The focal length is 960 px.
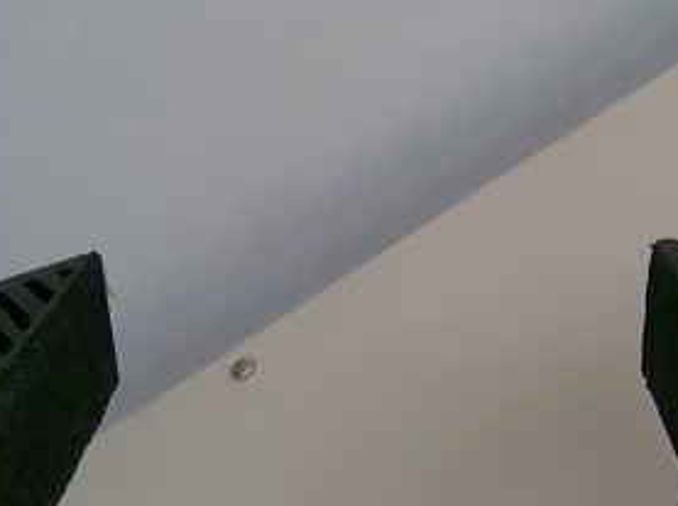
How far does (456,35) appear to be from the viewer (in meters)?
0.59

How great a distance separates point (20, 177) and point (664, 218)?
0.35 meters

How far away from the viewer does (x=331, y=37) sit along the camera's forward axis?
0.56 meters

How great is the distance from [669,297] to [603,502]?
0.32m

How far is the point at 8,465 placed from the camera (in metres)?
0.11

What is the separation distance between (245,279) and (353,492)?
0.20 meters

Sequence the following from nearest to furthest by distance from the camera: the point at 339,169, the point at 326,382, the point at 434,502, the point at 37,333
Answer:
1. the point at 37,333
2. the point at 434,502
3. the point at 326,382
4. the point at 339,169

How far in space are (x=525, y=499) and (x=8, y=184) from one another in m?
0.32

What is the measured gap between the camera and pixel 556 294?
50.3 cm

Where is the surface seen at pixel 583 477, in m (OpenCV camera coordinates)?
(0.111, 0.102, 0.420)

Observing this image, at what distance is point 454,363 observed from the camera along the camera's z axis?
49.8 cm

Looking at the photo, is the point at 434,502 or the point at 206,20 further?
the point at 206,20

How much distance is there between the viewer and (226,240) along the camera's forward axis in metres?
0.60

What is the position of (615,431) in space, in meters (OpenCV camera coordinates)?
(0.128, 0.083, 0.430)

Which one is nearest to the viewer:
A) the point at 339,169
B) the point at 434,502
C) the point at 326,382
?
the point at 434,502

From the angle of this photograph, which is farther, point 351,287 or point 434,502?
point 351,287

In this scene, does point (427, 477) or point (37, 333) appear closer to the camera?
point (37, 333)

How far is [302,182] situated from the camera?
60.2 cm

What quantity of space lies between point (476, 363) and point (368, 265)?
0.11m

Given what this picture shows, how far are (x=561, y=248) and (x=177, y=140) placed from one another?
8.89 inches

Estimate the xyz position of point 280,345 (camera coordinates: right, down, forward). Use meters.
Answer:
(-0.033, 0.054, 0.560)

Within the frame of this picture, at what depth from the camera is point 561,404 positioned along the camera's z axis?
1.486ft

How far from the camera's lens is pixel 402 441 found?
0.47 metres
